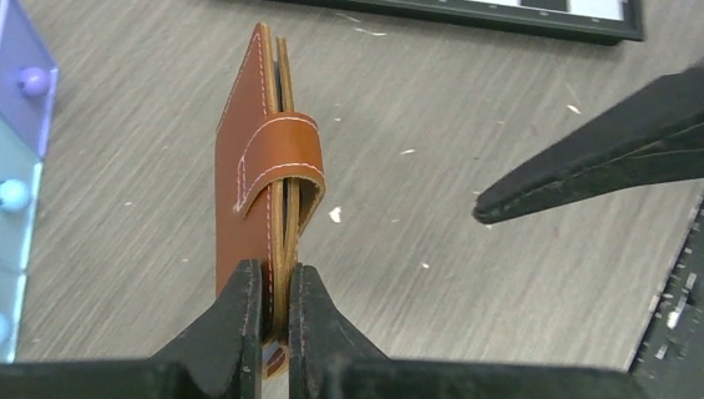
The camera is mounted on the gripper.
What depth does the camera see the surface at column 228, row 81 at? Approximately 36.6 cm
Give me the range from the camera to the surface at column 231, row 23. Approximately 38.4 cm
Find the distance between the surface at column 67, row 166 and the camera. Approximately 32.9 cm
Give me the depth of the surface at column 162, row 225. Approximately 32.4 cm
